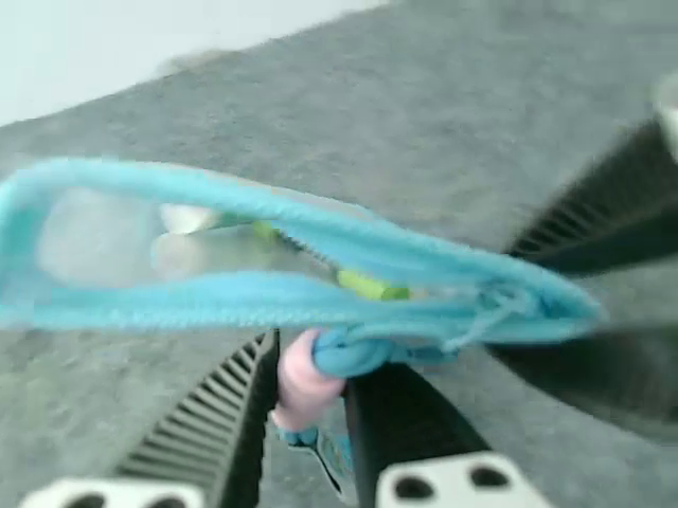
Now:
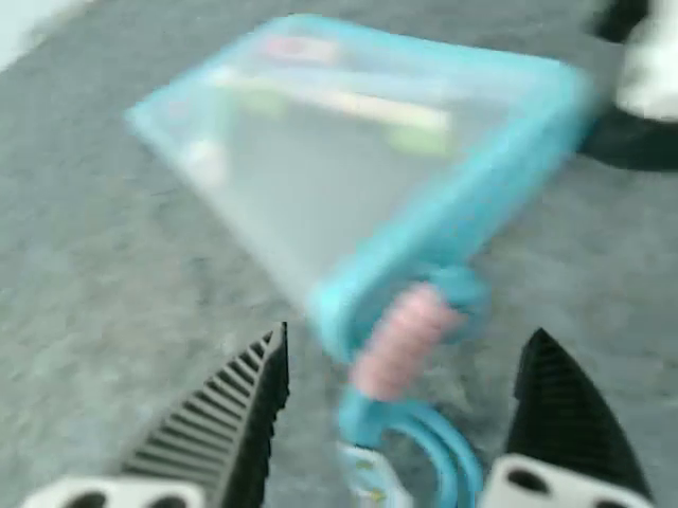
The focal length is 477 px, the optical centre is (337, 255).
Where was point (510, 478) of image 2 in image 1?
on the gripper
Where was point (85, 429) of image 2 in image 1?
[129, 428]
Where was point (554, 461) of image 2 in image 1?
on the gripper
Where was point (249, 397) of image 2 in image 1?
on the gripper
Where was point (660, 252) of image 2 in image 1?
out of view
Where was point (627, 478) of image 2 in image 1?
on the gripper
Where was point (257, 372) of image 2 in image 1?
on the gripper
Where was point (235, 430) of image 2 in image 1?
on the gripper
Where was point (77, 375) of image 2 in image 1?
[136, 373]
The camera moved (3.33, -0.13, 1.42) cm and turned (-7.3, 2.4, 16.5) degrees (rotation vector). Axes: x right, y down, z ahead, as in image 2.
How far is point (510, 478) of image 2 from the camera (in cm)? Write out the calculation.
Match in image 1: it moves with the camera, so can't triangulate
Depth: about 7.5 cm
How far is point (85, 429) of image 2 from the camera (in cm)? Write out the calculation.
Match in image 1: (129, 428)
Lens distortion: small
With the camera's turn undone = (129, 428) rotated by (7.3, -2.4, -16.5) degrees = (163, 417)
Disparity in x = 163 - 85 = 78 px
Pixels from centre = 163 - 337 = -174 px
Depth = (focal length * move right - pixels from centre * move ahead) / disparity = (477 * 3.33 - (-174) * 1.42) / 78 = (1588.41 - (-247.08)) / 78 = 1835.49 / 78 = 23.5 cm
